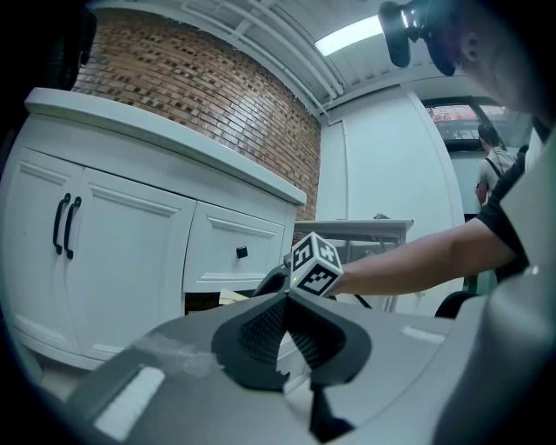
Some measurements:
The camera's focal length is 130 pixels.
Q: Length of the straight line joining the surface at (378,121) and the surface at (314,161)? Use cm.
A: 87.7 cm
Q: Distance of the surface at (259,129) from the lens? Use cm.
A: 91.1 cm
Q: What distance is the surface at (295,126) from the camera at? Use cm.
A: 120.4 cm
